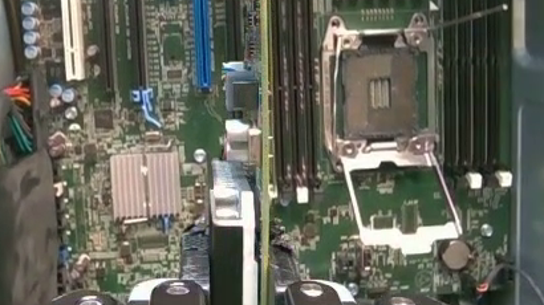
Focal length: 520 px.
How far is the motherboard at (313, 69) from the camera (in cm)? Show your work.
True span: about 30.4 cm
Edge pixels: (48, 82), (506, 61)
Apparent span = sqrt((506 - 48)^2 + (82 - 61)^2) = 458 px
Distance from the camera = focal length * true span / apparent span = 520 * 30.4 / 458 = 34.5 cm
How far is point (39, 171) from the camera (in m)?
0.29
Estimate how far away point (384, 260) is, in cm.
35.8
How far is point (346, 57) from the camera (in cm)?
34.2
